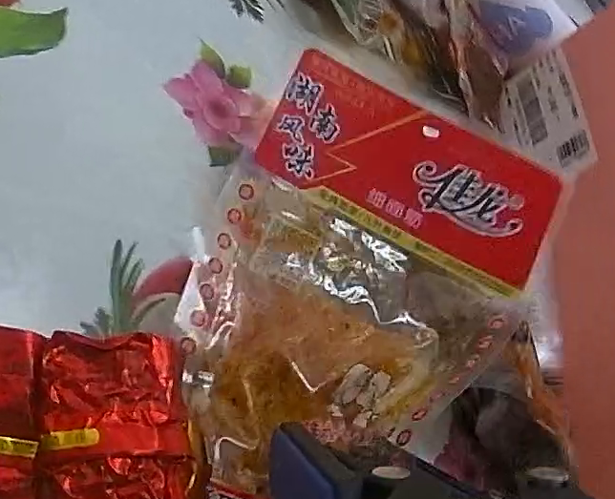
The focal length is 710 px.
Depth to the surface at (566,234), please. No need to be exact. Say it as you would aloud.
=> Thirty-six centimetres.
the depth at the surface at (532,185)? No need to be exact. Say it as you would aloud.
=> Twenty-three centimetres.
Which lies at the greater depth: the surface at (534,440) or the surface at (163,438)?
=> The surface at (534,440).
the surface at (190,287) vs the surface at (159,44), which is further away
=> The surface at (159,44).
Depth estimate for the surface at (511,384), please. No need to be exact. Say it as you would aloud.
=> Twenty-eight centimetres.
